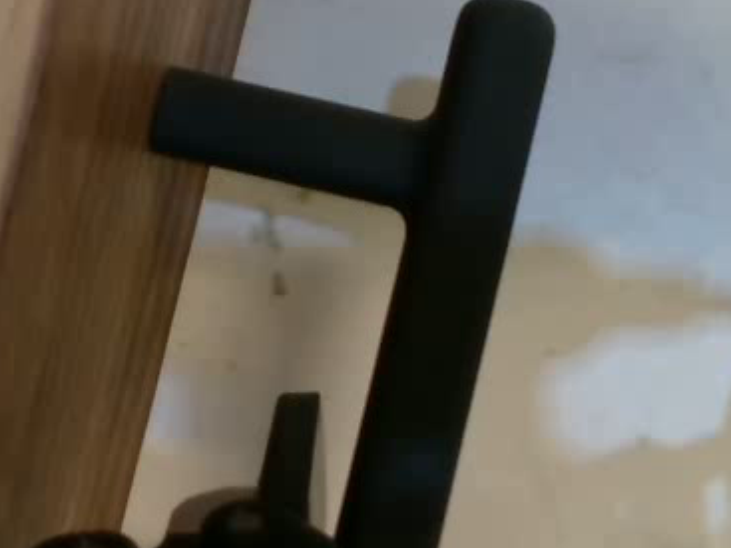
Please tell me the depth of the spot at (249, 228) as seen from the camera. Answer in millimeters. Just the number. 246
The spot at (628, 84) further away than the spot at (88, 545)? yes
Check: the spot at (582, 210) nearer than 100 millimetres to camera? no
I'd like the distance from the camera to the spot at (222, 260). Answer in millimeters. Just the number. 247
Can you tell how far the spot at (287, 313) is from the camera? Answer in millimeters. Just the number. 246
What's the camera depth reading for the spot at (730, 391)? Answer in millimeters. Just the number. 243
